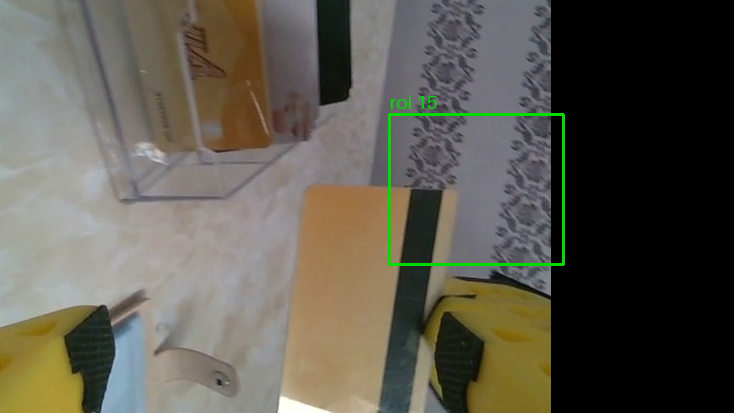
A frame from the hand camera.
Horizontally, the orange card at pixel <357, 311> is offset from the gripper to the right.
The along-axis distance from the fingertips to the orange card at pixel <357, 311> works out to 0.033m.
